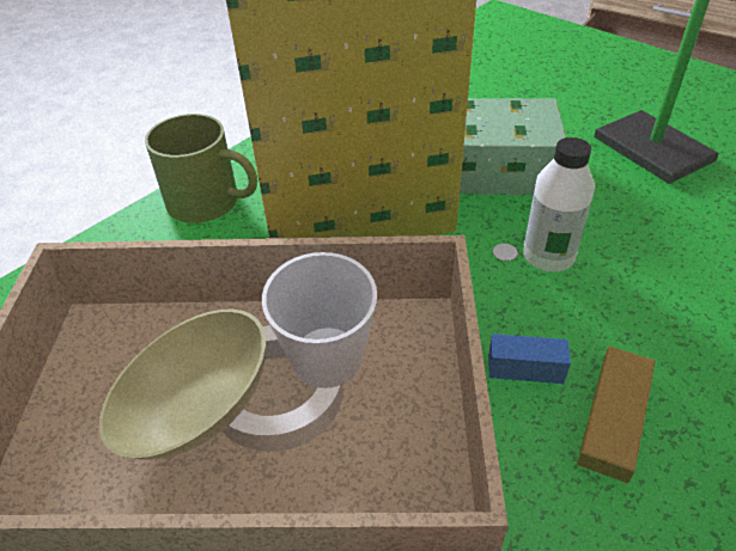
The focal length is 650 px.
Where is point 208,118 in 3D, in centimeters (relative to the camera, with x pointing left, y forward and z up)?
(17.2, 70.0, 16.9)

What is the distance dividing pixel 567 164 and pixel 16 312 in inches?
18.85

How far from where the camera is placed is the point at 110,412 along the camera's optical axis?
0.49 m

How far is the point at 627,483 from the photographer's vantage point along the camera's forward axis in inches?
18.89

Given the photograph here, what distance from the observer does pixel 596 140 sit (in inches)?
31.36

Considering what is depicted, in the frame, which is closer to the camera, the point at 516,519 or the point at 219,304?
the point at 516,519

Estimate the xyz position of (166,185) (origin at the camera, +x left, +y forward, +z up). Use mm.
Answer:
(211, 679, 94)

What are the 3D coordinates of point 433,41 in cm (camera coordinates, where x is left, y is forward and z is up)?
(-5.3, 52.9, 19.1)

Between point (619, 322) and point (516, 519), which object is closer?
point (516, 519)

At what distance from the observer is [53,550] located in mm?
415

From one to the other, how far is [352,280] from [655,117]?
1.679ft

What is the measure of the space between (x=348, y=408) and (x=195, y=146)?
14.53 inches

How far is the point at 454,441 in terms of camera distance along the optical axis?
0.51 meters

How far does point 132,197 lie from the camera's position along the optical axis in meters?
2.13

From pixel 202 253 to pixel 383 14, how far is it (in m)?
0.25

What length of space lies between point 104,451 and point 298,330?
178mm

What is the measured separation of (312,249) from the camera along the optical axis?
57.0cm

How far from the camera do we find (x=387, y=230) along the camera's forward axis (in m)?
0.66

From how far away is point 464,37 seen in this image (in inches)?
20.98

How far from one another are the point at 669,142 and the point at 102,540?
0.71 m
